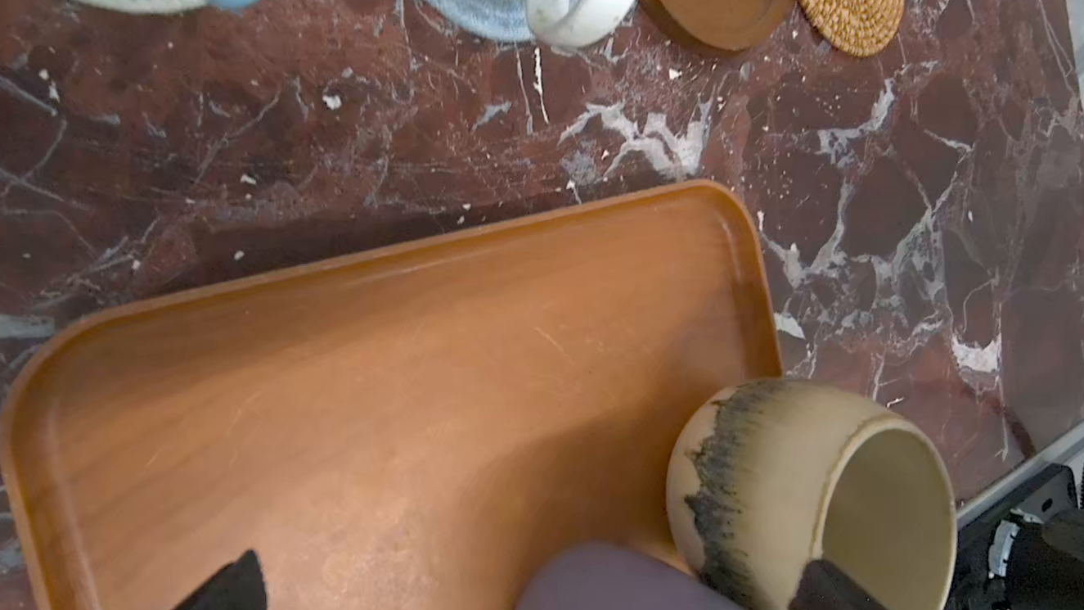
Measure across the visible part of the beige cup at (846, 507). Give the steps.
Real size: about 11.1 cm
Endpoints: (668, 503), (953, 510)
Apparent size = sqrt((953 - 668)^2 + (510 - 503)^2) = 285 px
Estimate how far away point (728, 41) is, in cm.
29.0
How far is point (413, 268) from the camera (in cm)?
22.1
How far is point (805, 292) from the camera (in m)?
0.321
